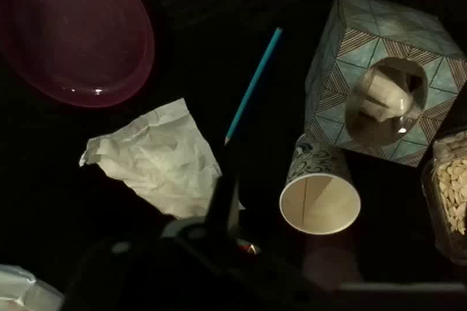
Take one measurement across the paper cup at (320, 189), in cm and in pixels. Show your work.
True size: about 8.4 cm
Edges: (287, 178), (360, 203)
Size in pixels = sqrt((360 - 287)^2 + (203 - 178)^2) = 77 px
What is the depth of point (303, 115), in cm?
53.3
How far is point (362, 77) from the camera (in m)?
0.367
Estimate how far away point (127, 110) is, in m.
0.553
